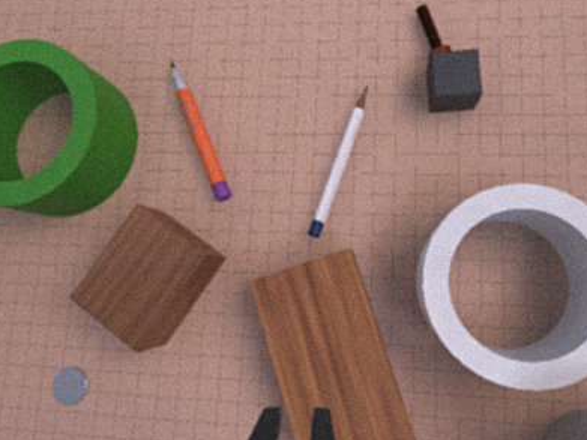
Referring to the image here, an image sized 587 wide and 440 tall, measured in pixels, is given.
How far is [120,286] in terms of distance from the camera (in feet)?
0.91

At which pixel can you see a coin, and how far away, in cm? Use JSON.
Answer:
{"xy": [71, 386], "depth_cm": 31.5}

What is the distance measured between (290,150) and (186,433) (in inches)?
7.39

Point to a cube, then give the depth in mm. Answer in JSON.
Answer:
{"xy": [454, 80], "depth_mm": 267}

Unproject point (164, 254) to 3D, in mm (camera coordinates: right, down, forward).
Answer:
(-73, 19, 276)

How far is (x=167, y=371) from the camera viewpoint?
0.31m

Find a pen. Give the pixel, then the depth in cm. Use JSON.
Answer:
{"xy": [201, 138], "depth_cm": 31.2}

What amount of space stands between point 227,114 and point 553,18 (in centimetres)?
22.3

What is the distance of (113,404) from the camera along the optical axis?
310mm

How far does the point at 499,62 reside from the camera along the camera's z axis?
0.29 m

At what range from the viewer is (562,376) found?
21.9 centimetres

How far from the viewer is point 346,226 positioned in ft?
0.97

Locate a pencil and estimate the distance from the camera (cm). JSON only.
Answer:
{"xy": [338, 167], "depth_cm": 29.5}

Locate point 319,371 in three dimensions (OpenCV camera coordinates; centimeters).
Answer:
(1.4, 8.2, 25.7)

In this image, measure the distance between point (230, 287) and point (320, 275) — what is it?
0.231 feet

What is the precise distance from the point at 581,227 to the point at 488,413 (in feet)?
0.39

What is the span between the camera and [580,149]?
0.902 feet

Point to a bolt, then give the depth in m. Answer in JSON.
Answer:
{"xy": [431, 30], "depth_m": 0.291}

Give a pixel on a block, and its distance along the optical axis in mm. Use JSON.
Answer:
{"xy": [340, 373], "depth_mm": 255}

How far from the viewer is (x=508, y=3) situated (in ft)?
0.97
